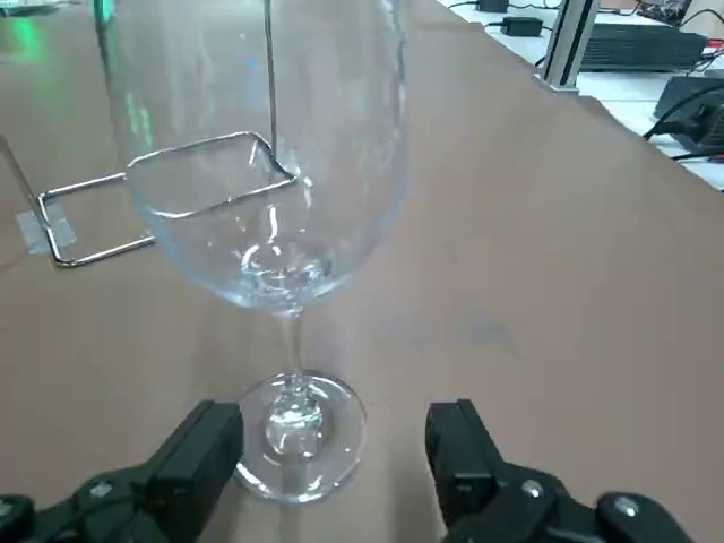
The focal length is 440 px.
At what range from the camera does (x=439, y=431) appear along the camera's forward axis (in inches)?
4.73

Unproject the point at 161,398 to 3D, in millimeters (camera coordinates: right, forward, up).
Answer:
(-106, 226, -64)

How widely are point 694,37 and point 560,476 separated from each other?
934mm

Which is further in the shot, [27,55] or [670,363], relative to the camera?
[27,55]

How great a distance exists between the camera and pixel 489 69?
0.74 metres

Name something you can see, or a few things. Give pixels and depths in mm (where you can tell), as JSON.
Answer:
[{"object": "brown tabletop", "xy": [543, 283], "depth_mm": 311}, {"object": "clear glass goblet", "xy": [266, 171]}]

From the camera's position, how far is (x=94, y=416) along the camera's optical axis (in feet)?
0.71

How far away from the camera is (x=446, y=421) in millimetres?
126

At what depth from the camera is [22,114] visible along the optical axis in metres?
0.51

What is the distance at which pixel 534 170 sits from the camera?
45.0 cm

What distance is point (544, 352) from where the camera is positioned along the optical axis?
26.1 centimetres

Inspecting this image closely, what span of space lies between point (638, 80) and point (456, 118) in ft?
1.42

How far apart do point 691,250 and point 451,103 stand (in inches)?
14.16

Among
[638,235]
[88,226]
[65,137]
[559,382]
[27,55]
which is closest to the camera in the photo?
[559,382]

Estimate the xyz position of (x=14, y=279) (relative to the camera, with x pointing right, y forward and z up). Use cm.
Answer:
(-23.5, 29.0, -0.2)

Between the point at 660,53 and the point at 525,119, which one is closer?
the point at 525,119

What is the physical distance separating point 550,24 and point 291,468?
126.1 cm

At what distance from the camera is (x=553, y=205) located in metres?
0.40
